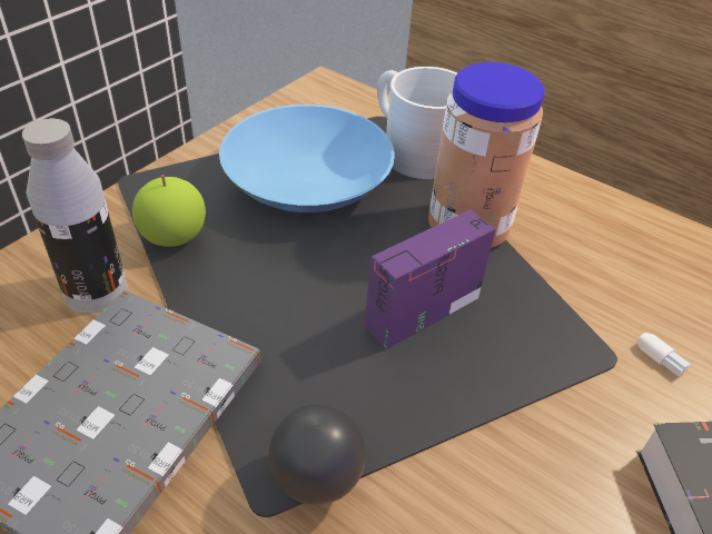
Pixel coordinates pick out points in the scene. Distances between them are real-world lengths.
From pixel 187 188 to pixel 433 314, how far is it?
0.748ft

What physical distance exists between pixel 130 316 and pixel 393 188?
28.1 cm

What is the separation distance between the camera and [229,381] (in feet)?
1.552

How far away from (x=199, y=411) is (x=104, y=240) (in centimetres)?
14.9

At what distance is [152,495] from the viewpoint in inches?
16.42

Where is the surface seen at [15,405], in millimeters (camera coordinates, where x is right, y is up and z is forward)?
(-227, -92, 450)

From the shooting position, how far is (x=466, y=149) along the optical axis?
53.3 cm

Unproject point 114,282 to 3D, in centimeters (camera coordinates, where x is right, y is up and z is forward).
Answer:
(-18.9, -1.2, 52.8)

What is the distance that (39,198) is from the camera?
459 millimetres

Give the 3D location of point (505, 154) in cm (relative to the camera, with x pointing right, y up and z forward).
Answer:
(11.5, 8.7, 52.8)

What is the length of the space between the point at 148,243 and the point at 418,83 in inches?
12.16

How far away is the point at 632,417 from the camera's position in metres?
0.490

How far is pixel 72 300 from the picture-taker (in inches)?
20.71

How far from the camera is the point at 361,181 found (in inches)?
25.77

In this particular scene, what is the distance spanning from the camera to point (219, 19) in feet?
8.958

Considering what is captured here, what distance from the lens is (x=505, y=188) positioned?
0.554m
